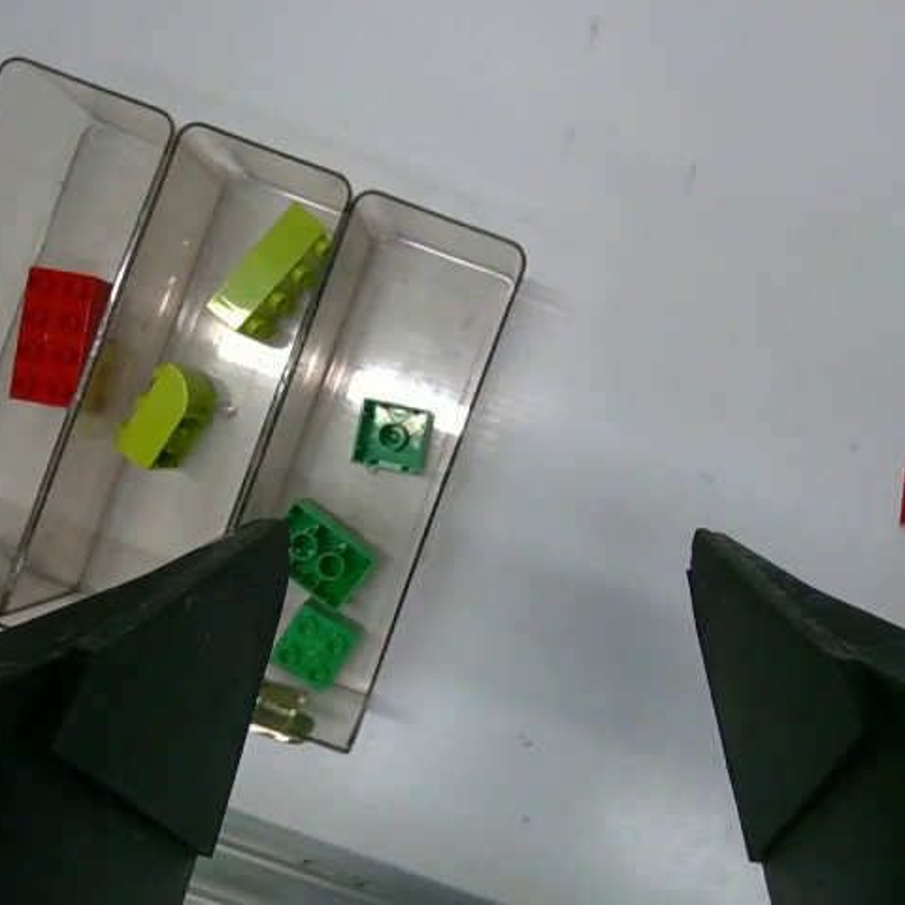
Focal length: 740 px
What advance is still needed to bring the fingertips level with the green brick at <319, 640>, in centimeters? Approximately 7.3 cm
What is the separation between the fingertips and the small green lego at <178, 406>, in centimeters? Approximately 23.8 cm
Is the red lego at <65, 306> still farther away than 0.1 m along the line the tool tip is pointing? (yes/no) Yes
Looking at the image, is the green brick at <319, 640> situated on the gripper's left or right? Left
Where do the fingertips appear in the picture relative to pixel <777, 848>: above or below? Above
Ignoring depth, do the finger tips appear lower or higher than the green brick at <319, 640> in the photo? Higher
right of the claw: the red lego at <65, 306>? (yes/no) No
